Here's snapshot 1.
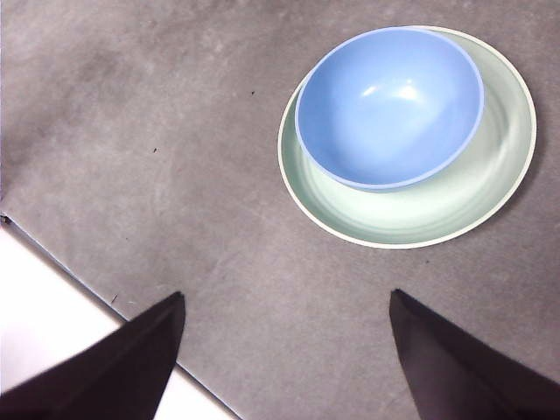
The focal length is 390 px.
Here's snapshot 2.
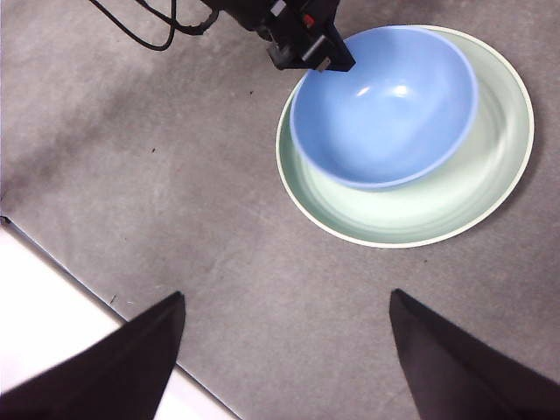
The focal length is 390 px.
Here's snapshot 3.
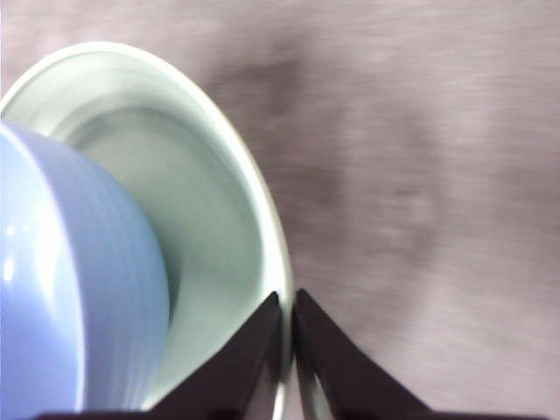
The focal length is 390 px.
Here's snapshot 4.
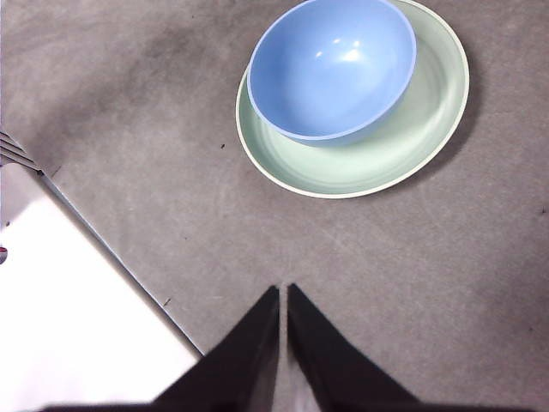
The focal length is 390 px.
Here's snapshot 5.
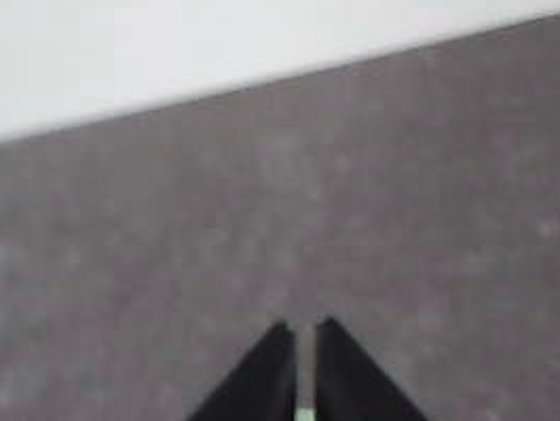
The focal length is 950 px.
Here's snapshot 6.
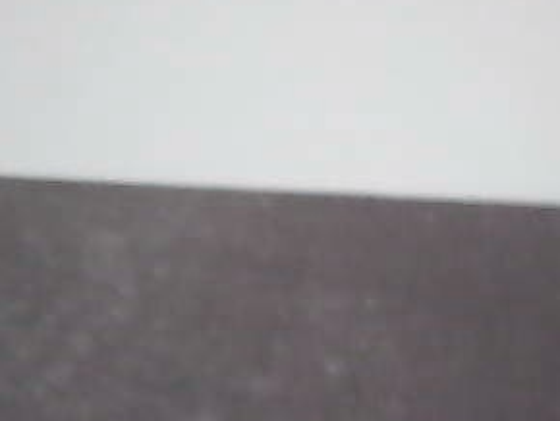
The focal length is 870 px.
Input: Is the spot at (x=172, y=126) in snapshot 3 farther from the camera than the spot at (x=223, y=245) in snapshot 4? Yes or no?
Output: no
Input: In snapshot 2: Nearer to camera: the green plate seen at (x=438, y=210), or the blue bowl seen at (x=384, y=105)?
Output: the green plate
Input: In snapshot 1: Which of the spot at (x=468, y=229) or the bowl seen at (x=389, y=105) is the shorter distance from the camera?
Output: the spot at (x=468, y=229)
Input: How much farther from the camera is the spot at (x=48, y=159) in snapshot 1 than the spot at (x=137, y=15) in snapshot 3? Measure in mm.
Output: 161 mm
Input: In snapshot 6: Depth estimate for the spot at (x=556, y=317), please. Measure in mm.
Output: 564 mm
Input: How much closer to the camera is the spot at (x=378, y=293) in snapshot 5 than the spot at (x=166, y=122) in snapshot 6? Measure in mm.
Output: 213 mm
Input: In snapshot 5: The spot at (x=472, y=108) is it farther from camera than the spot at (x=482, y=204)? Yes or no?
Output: yes
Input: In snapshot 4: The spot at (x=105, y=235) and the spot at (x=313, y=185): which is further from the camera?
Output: the spot at (x=105, y=235)
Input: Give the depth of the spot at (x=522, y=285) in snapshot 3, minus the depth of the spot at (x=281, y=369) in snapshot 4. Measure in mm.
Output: -139 mm
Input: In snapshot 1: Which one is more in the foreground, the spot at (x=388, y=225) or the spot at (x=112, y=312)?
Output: the spot at (x=388, y=225)
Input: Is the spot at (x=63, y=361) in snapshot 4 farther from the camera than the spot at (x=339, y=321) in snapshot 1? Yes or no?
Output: yes
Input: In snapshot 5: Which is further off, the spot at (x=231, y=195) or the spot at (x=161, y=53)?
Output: the spot at (x=161, y=53)
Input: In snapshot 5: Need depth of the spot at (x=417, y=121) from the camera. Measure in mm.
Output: 672 mm
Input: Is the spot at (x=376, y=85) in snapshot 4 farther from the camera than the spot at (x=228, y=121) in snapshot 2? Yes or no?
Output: no
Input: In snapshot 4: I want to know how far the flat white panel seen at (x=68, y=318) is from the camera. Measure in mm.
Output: 379 mm
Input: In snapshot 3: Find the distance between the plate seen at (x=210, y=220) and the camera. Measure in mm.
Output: 164 mm
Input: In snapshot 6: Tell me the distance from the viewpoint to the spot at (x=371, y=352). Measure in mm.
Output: 526 mm
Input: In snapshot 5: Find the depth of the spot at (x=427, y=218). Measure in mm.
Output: 575 mm
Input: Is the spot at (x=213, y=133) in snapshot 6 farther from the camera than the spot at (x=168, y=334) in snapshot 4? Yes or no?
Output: yes
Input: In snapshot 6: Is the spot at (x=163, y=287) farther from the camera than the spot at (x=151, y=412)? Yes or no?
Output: yes
